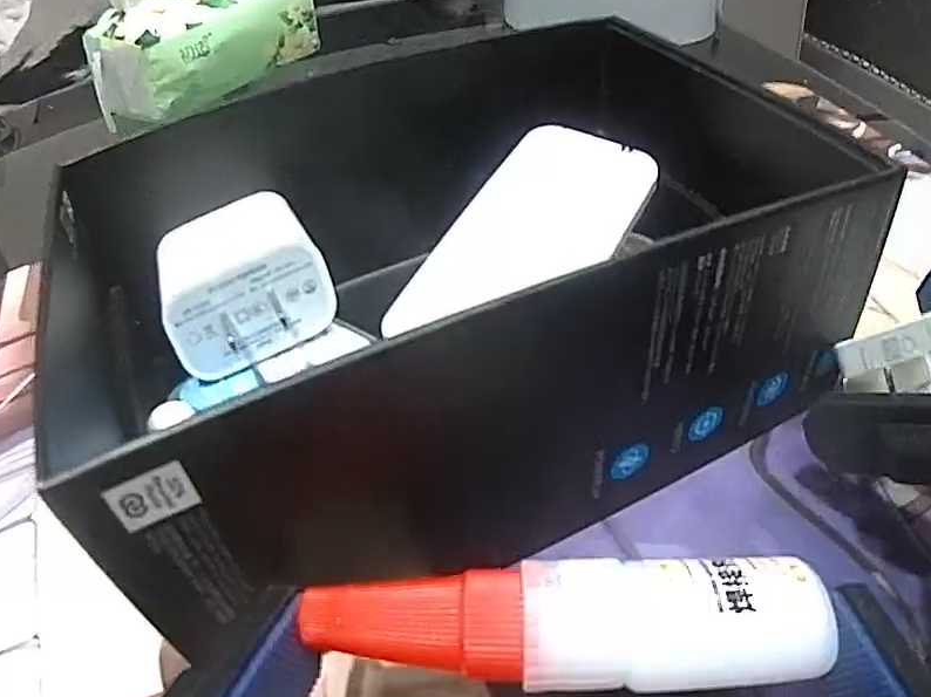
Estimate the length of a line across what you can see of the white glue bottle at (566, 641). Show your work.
Actual span ≈ 2.1 cm
Edge pixels: (566, 559), (567, 693)
Apparent span = √((567 − 566)² + (693 − 559)²) = 134 px
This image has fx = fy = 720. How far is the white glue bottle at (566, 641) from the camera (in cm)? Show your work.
Depth = focal length × actual span ÷ apparent span = 720 × 2.1 ÷ 134 = 11.3 cm
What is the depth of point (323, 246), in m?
0.21
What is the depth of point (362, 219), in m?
0.21
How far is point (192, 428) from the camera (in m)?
0.09
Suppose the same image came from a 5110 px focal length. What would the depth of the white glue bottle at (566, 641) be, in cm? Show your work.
Depth = focal length × actual span ÷ apparent span = 5110 × 2.1 ÷ 134 = 80.1 cm
